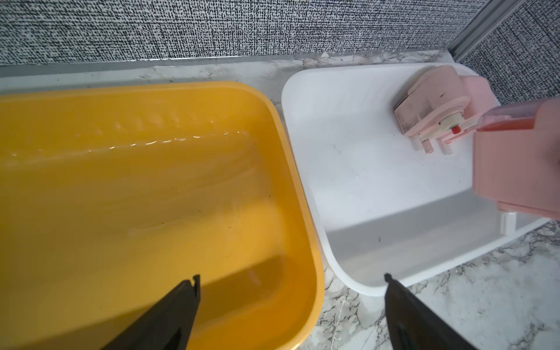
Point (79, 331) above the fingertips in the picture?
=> no
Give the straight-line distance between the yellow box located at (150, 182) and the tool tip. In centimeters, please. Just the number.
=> 21.0
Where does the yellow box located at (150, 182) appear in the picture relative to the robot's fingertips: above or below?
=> above
